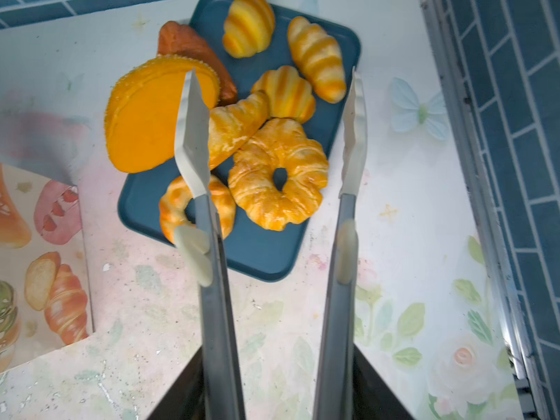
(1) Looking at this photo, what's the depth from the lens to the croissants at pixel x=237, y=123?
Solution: The croissants at pixel x=237, y=123 sits about 29.8 centimeters away.
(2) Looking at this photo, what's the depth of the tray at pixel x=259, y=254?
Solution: The tray at pixel x=259, y=254 sits about 33.8 centimeters away.
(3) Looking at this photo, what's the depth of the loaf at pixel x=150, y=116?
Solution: The loaf at pixel x=150, y=116 sits about 29.3 centimeters away.
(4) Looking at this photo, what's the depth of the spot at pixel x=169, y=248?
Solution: The spot at pixel x=169, y=248 sits about 34.3 centimeters away.
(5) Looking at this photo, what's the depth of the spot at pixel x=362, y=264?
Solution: The spot at pixel x=362, y=264 sits about 33.8 centimeters away.
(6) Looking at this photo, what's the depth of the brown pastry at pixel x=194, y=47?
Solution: The brown pastry at pixel x=194, y=47 sits about 33.2 centimeters away.
